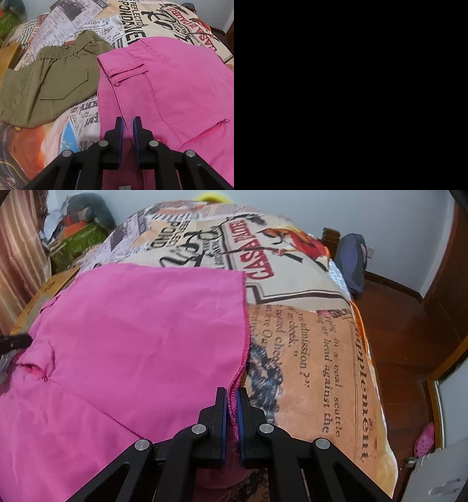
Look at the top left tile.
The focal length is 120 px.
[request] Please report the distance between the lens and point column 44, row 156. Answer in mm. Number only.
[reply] 141
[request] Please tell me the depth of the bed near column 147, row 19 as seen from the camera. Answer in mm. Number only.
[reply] 334
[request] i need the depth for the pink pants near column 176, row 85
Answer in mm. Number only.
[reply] 132
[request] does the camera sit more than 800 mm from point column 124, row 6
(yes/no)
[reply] no
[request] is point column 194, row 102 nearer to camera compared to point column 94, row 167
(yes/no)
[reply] no
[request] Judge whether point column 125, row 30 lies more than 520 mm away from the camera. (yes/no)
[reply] no
